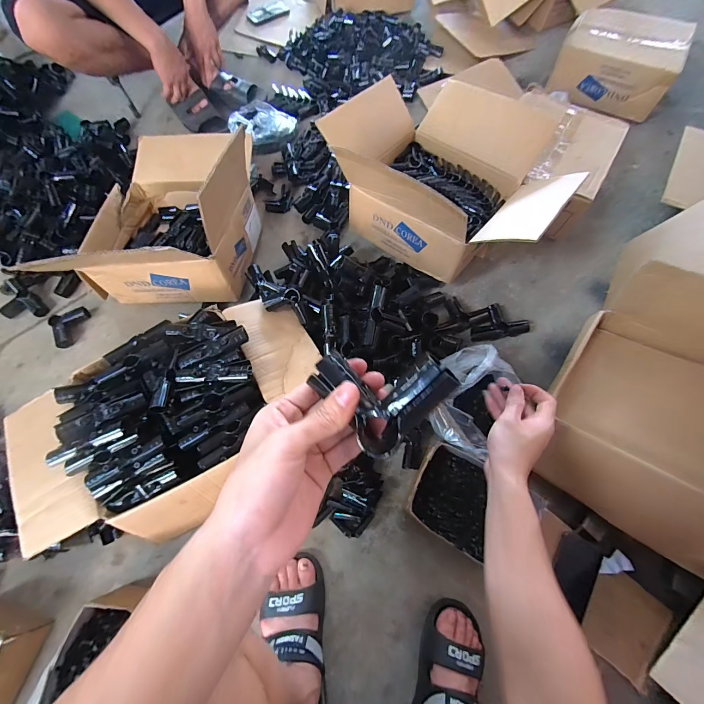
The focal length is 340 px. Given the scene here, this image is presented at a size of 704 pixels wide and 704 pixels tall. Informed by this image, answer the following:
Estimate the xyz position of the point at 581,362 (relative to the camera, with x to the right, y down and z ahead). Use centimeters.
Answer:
(49.1, 2.3, 72.4)

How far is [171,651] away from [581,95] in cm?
162.5

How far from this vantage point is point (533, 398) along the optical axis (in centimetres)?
47.2

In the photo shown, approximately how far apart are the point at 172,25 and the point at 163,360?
3.692 feet

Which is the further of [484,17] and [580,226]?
[484,17]

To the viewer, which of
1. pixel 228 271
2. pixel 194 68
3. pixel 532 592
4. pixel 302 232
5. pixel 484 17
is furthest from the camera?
pixel 484 17

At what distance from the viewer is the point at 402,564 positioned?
643 millimetres

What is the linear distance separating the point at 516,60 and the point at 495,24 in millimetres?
146

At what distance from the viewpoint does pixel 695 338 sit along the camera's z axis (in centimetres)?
68.4

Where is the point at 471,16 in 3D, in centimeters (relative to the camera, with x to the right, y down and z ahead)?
(43.9, -123.2, 124.2)

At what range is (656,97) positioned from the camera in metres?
1.03

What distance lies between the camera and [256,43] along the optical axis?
1.28m

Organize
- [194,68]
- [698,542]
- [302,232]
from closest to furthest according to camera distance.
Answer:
[698,542], [302,232], [194,68]

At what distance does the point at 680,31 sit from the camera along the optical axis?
106.0cm

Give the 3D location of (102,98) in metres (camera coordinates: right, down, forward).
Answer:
(-0.873, -0.889, 1.187)

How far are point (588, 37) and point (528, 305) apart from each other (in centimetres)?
100.4

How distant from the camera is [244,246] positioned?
0.82 meters

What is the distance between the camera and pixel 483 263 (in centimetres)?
90.0

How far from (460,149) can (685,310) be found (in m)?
0.61

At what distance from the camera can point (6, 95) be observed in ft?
3.57

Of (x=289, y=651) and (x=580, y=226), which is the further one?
(x=580, y=226)

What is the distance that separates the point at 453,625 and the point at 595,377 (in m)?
0.54

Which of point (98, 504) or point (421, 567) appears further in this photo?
point (421, 567)
